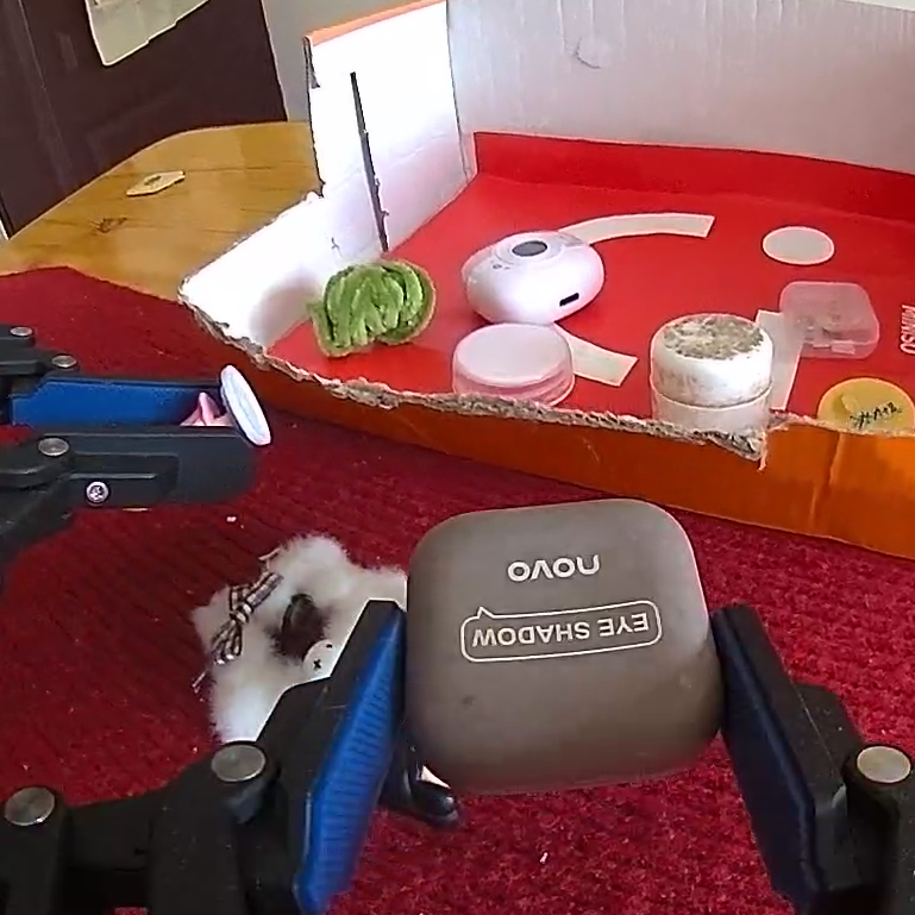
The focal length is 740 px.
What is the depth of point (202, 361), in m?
0.284
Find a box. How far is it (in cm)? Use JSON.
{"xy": [914, 138], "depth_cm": 28.2}
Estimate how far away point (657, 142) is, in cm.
33.9
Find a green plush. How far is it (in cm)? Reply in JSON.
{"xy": [371, 305], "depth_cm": 24.5}
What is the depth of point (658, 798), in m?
0.141
